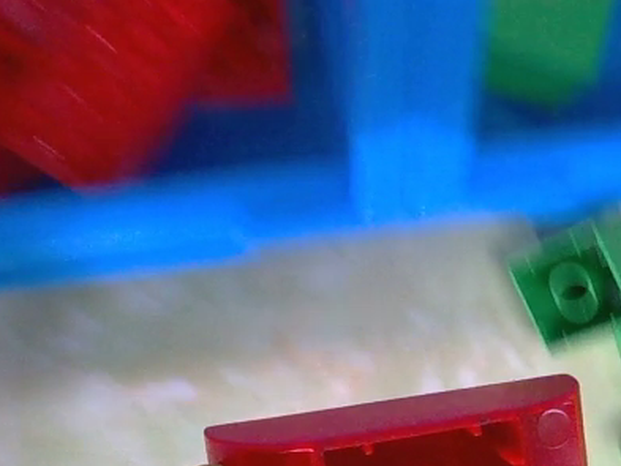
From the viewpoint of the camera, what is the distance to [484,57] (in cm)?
18.5

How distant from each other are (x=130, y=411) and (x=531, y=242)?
5.57 inches

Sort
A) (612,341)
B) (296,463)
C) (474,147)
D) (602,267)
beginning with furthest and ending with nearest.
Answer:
(612,341) > (602,267) > (474,147) > (296,463)

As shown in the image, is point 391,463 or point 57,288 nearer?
point 391,463

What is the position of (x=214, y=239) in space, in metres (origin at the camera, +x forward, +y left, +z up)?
(0.163, 0.024, -0.002)

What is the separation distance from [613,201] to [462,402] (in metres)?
0.121

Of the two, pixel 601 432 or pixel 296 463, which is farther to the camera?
pixel 601 432

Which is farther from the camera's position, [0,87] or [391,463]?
[0,87]

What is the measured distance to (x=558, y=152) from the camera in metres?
0.151

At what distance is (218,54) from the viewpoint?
19.0 cm

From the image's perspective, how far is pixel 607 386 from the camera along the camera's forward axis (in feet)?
0.643

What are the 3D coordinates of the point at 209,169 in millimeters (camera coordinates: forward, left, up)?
(206, 32, 20)

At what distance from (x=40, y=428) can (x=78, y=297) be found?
4.2 centimetres

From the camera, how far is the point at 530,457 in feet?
0.282

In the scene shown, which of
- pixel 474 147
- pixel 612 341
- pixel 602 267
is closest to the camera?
pixel 474 147

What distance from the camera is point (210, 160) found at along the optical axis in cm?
20.6

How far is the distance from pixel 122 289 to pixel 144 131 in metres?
0.057

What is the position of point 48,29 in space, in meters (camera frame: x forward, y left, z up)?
(0.190, 0.075, 0.058)

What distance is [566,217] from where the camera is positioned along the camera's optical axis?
19.9 cm

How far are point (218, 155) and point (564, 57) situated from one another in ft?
0.362

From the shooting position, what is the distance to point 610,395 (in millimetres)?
195

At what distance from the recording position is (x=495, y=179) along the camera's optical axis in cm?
15.1

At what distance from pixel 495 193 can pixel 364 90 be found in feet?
0.160
